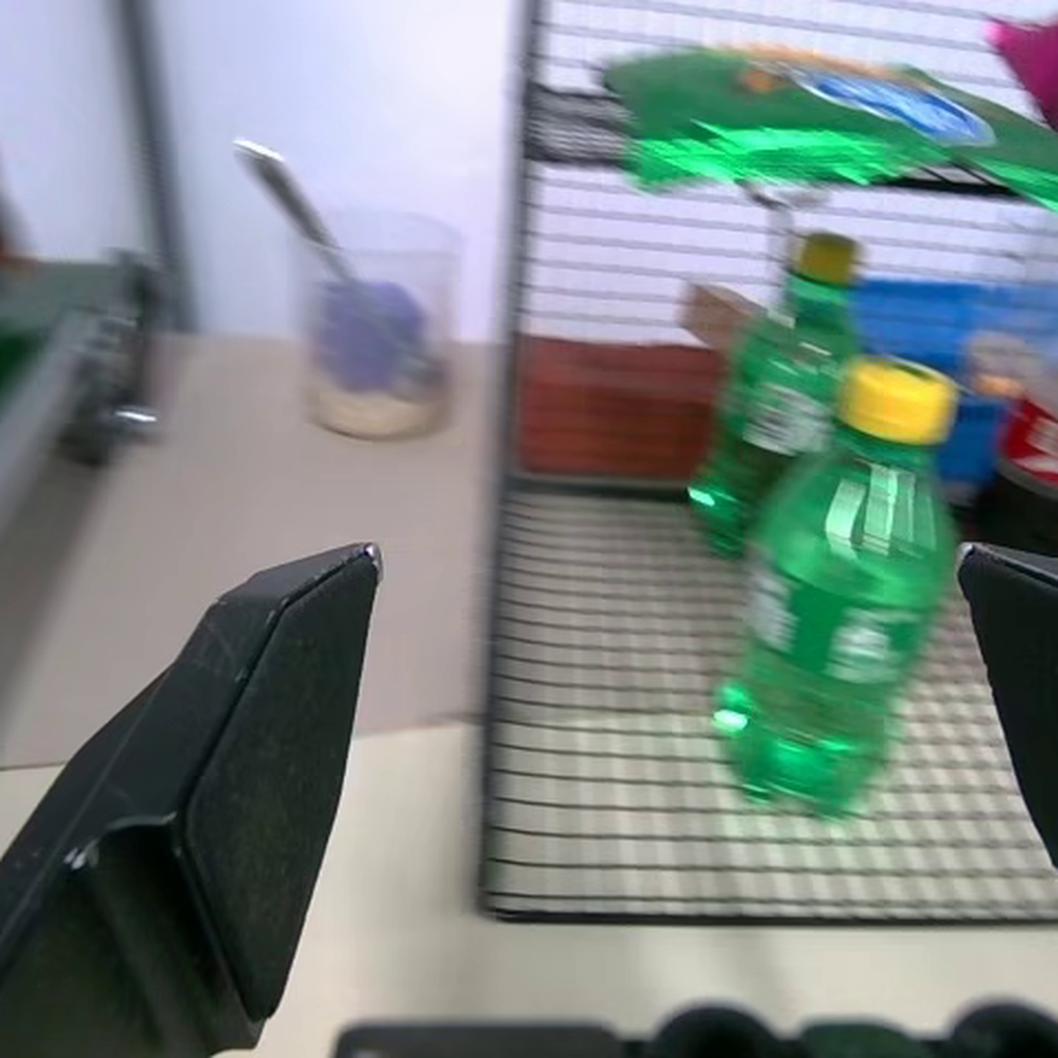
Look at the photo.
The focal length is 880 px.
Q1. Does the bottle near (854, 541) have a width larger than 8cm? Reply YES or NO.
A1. NO

